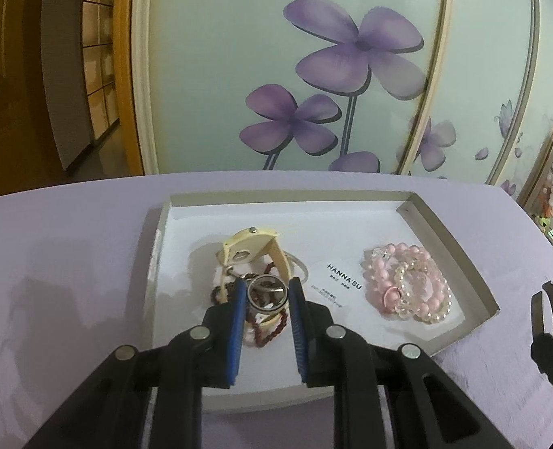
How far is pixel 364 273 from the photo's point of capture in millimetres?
214

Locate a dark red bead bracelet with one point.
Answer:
(265,339)

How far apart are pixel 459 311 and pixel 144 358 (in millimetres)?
260

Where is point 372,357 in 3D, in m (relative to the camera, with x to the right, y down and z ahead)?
(0.032, 0.043, 0.068)

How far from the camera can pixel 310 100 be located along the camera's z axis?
1.926 feet

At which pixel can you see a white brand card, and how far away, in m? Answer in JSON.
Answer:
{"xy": [335, 281], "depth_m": 0.204}

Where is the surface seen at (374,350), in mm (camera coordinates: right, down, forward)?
(33, 42, 71)

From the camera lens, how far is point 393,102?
0.62 metres

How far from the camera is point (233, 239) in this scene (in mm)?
178

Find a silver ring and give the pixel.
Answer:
(266, 293)

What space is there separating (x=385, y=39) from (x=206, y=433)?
0.80 meters

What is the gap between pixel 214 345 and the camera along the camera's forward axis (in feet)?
0.24

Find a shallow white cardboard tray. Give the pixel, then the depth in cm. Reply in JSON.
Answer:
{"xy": [423, 207], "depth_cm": 27.3}

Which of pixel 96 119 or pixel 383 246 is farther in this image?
pixel 96 119

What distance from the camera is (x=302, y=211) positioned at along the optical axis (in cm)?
26.4

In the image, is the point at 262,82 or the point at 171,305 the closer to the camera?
the point at 171,305

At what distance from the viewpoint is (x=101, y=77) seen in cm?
181.2

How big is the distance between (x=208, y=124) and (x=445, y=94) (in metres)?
0.80

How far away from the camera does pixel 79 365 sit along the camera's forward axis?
113 millimetres

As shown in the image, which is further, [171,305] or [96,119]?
[96,119]

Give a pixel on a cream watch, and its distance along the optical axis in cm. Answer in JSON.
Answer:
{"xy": [252, 245], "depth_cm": 19.0}

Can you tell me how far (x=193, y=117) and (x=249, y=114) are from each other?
0.14 meters
